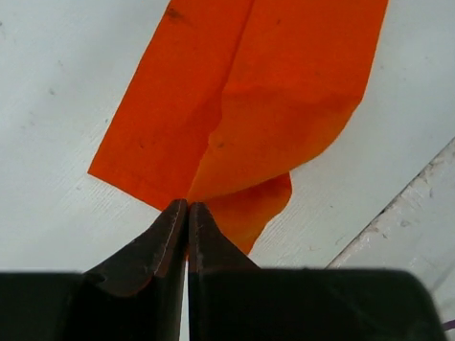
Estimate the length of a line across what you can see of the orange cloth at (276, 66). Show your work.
Real span ≈ 21.0 cm
Edges: (165, 11), (356, 106)
Apparent span = √((356 − 165)² + (106 − 11)²) = 213 px
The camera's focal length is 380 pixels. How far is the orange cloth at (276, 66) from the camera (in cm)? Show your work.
Depth = focal length × real span / apparent span = 380 × 21.0 / 213 = 37.5 cm
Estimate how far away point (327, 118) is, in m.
0.363
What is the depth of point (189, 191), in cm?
36.9
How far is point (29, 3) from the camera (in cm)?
37.3
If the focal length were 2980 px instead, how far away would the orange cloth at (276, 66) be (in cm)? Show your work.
Depth = focal length × real span / apparent span = 2980 × 21.0 / 213 = 293.8 cm
